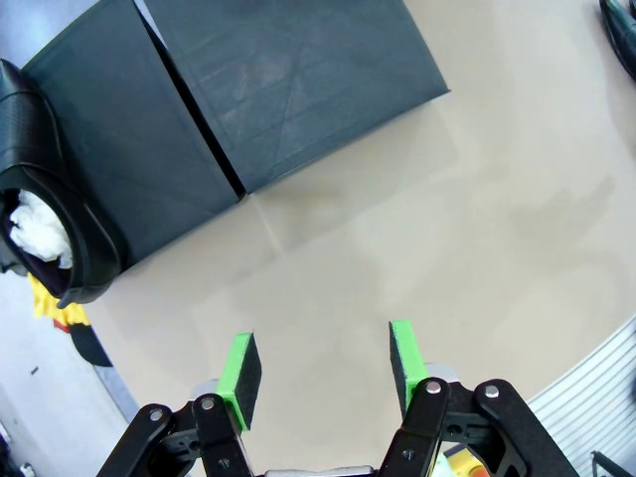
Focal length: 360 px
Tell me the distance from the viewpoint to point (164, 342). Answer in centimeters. 38.8 centimeters
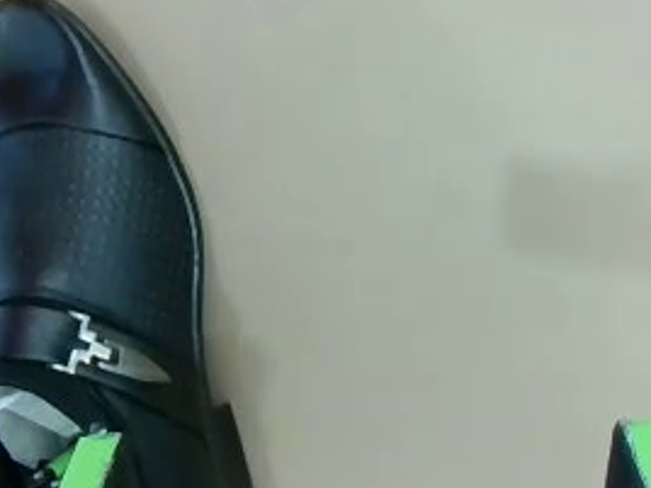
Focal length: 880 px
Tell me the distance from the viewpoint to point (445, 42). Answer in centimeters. 32.3 centimeters
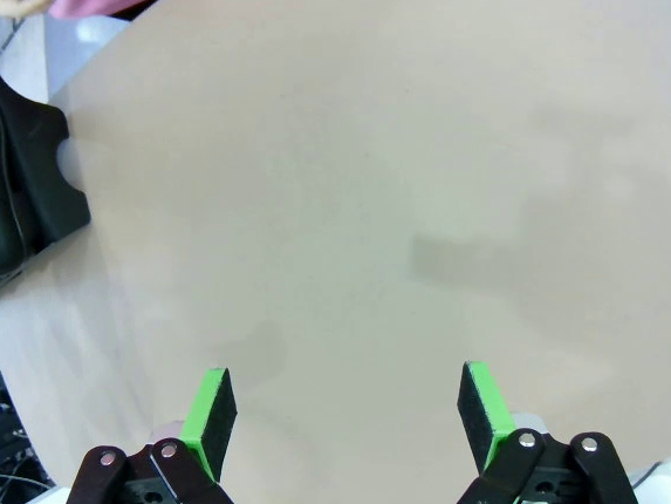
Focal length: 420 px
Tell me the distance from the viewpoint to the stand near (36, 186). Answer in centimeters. 39.1 centimeters
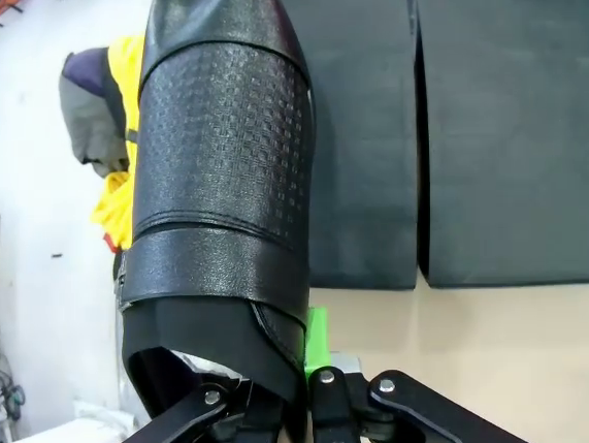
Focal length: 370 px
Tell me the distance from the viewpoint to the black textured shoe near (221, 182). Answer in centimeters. 11.2 centimeters
